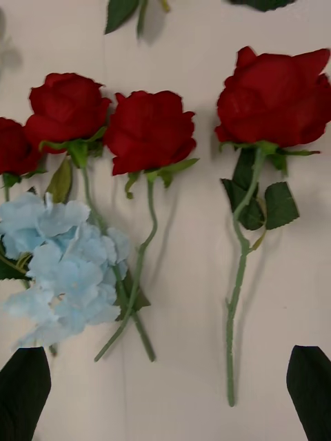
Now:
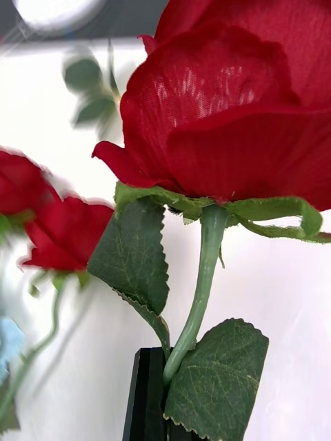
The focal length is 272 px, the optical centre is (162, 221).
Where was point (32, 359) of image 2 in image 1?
[144, 251]
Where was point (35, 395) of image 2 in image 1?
[154, 279]
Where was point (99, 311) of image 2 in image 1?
[189, 201]
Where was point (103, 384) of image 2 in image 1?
[209, 259]
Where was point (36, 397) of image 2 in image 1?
[155, 280]
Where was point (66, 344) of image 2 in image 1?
[167, 235]
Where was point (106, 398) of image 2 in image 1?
[215, 269]
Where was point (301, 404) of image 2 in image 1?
out of view
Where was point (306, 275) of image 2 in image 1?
out of view
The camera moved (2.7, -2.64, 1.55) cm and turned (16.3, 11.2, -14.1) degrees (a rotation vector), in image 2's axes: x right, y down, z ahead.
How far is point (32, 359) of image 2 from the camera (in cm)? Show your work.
Same point in image 1: (144, 251)
Lens distortion: small
With the camera's turn undone = (144, 251) rotated by (-16.3, -11.2, 14.1) degrees = (68, 323)
Shift in x = 68 - 32 = 36 px
Pixels from centre = 68 - 162 = -94 px
Depth = (focal length * move right - pixels from centre * move ahead) / shift = (272 * 2.7 - (-94) * 1.55) / 36 = (734.4 - (-145.7)) / 36 = 880.1 / 36 = 24.4 cm
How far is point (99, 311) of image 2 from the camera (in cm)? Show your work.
Same point in image 1: (189, 201)
Lens distortion: small
With the camera's turn undone = (189, 201) rotated by (-16.3, -11.2, 14.1) degrees = (130, 279)
Shift in y = 279 - 311 = -32 px
Pixels from centre = 279 - 221 = 58 px
Depth = (focal length * move down - pixels from centre * move ahead) / shift = (272 * (-2.64) - 58 * 1.55) / (-32) = (-718.08 - 89.9) / (-32) = -807.98 / (-32) = 25.2 cm
